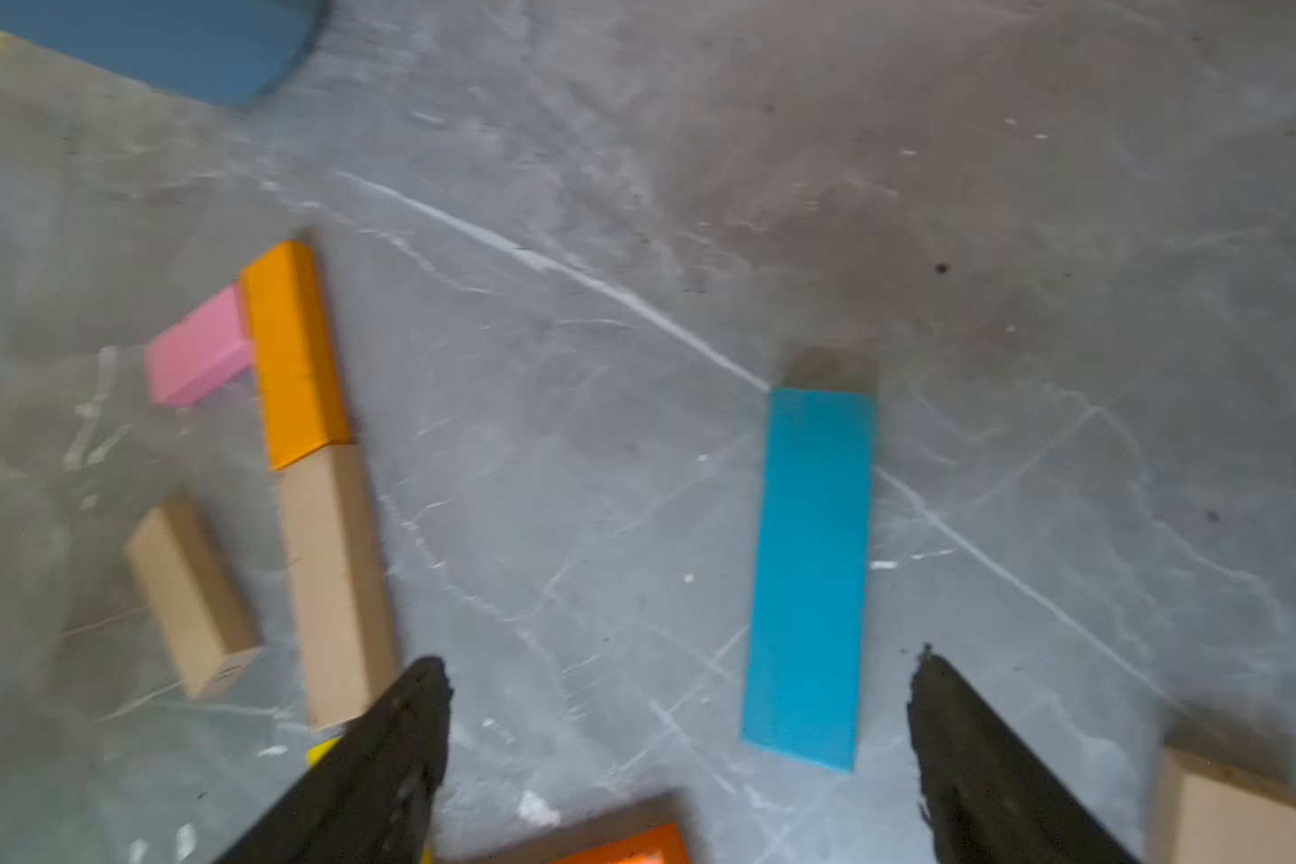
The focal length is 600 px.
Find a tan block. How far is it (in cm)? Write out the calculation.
Location: (197, 605)
Edges: (154, 509), (230, 682)
Size in the image = √((230 − 154)² + (682 − 509)²) = 189 px
Physical size ≈ 8.1 cm
Distance from the camera = focal length × physical size / size in the image = 600 × 8.1 / 189 = 25.7 cm
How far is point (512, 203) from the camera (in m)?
0.24
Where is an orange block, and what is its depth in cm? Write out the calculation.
Location: (281, 282)
Edges: (269, 250), (312, 451)
Size in the image = √((312 − 269)² + (451 − 250)²) = 206 px
Physical size ≈ 8.8 cm
Distance from the camera = focal length × physical size / size in the image = 600 × 8.8 / 206 = 25.6 cm
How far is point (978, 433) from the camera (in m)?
0.17
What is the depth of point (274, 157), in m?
0.30
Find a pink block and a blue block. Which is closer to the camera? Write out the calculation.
Pink block: at (203, 349), depth ≈ 27.0 cm
Blue block: at (811, 561), depth ≈ 16.3 cm
Depths: 16.3 < 27.0
Answer: blue block
